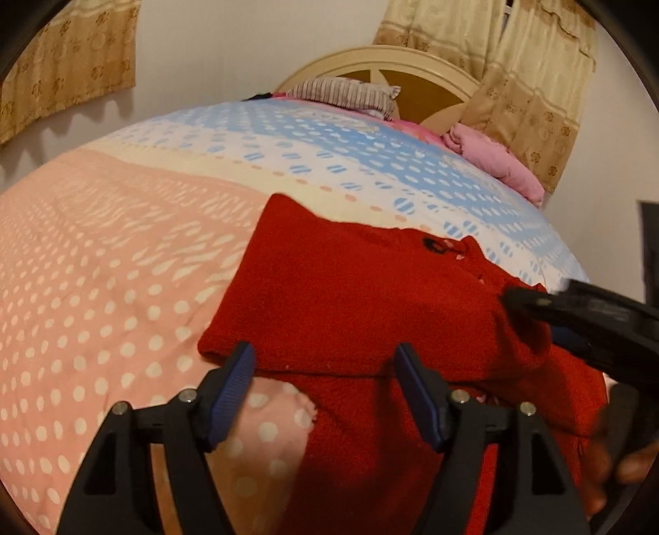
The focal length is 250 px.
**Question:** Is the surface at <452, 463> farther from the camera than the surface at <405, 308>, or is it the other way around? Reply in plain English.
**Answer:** The surface at <405, 308> lies farther out.

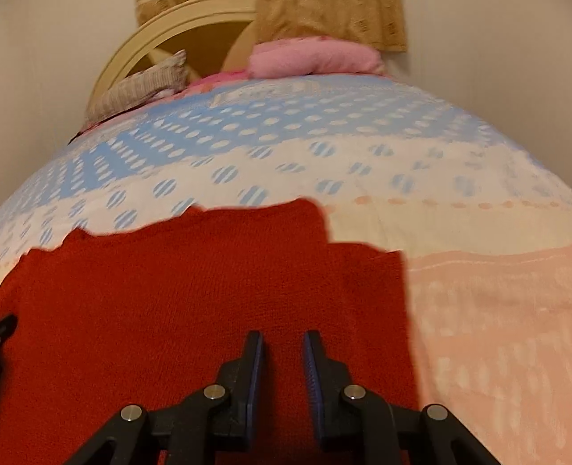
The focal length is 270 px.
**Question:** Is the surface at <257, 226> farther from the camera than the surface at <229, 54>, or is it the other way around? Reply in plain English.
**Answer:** The surface at <229, 54> lies farther out.

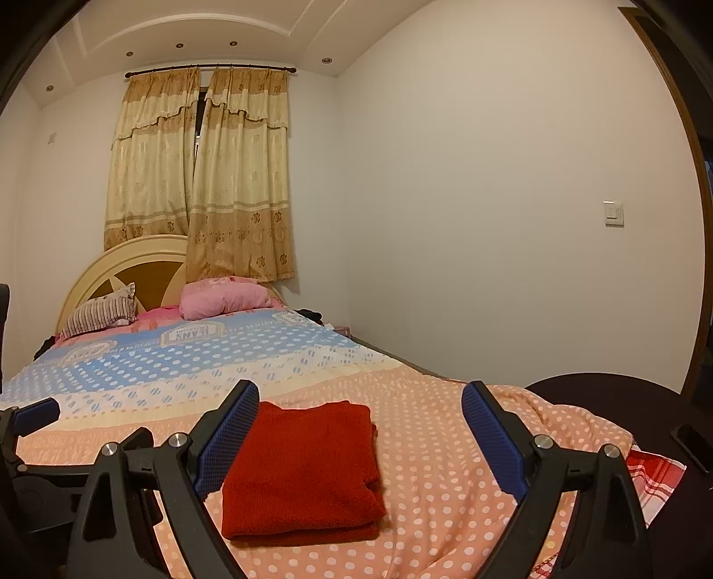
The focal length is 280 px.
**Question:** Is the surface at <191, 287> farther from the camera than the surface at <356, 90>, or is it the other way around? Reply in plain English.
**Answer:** The surface at <356, 90> lies farther out.

